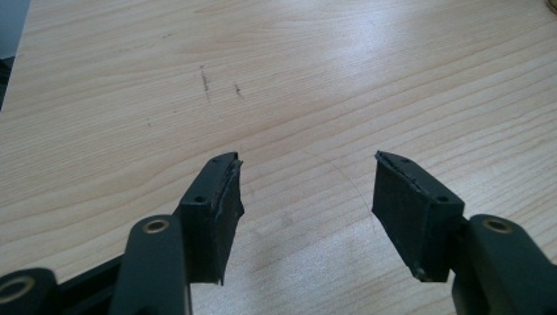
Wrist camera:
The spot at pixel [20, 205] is 0 mm above the work surface.
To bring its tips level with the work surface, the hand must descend 38 mm.
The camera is 138 mm above the work surface.
